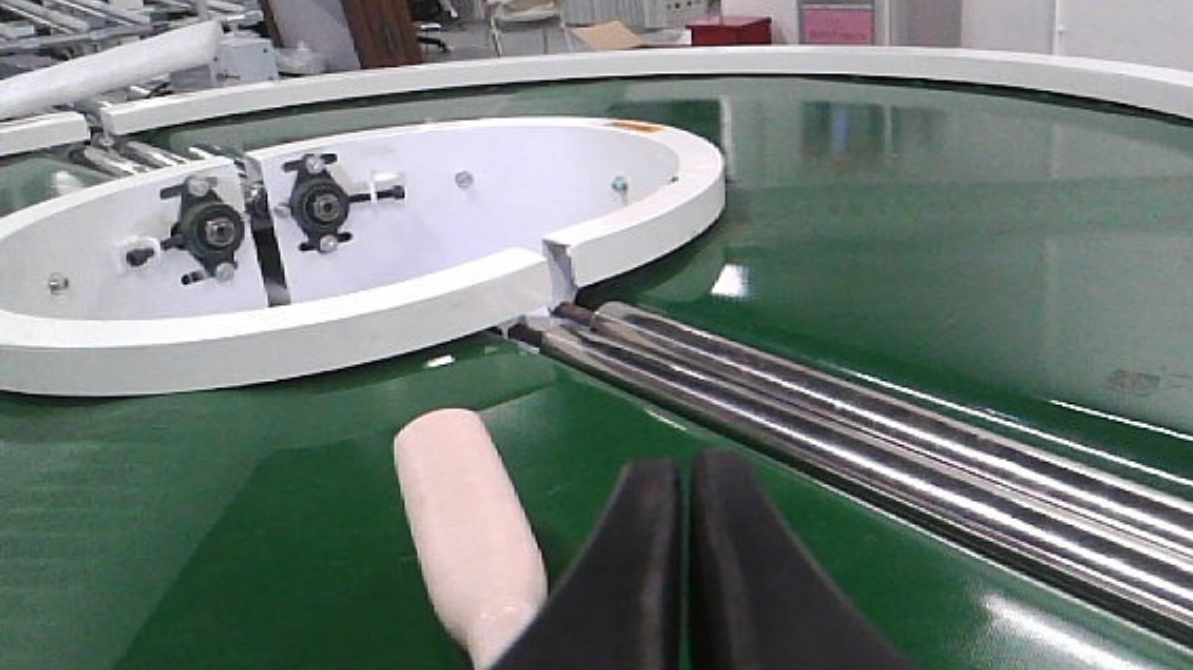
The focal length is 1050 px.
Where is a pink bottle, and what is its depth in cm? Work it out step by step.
Position in the image: (468, 527)
Edge pixels: (417, 559), (525, 516)
Size in pixels = sqrt((525 - 417)^2 + (559 - 516)^2) = 116 px
Physical size ≈ 3.8 cm
Depth = focal length * physical size / size in pixels = 1050 * 3.8 / 116 = 34.4 cm
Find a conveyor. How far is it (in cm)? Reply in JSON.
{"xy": [949, 266], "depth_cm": 73.2}
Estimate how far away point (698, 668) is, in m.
0.10
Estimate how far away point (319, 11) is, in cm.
221.3
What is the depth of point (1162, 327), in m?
0.60
